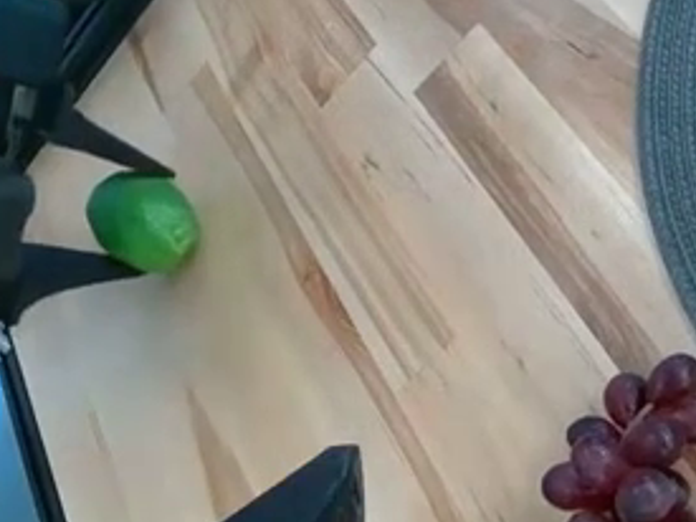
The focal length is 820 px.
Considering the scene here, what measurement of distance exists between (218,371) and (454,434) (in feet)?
0.499

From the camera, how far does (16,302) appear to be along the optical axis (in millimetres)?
396

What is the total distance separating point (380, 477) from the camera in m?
0.354

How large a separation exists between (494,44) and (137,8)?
28.4 cm

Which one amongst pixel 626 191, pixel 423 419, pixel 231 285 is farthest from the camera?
pixel 231 285

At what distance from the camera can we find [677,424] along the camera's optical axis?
251mm

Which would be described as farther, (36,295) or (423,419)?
(36,295)

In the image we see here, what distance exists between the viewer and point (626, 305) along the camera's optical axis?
300 mm

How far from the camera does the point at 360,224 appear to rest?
399 millimetres

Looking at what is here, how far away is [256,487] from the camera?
399 mm

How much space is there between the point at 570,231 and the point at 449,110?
0.298 feet

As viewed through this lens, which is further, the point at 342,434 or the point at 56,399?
the point at 56,399

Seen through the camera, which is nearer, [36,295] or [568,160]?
[568,160]

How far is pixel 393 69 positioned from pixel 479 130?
0.067 metres

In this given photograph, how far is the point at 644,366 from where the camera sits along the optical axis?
28.9 cm

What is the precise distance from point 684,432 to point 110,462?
1.108ft

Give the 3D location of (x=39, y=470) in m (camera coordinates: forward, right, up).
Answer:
(0.521, -0.187, -0.129)

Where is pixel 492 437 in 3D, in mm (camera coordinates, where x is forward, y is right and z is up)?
(323, 59, -71)

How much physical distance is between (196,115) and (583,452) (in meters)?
0.332

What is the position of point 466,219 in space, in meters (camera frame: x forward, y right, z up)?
(0.358, 0.053, 0.018)

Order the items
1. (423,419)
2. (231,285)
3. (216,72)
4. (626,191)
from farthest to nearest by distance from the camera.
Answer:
1. (216,72)
2. (231,285)
3. (423,419)
4. (626,191)

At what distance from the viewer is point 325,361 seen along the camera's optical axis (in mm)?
391

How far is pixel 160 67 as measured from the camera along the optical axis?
1.778 feet
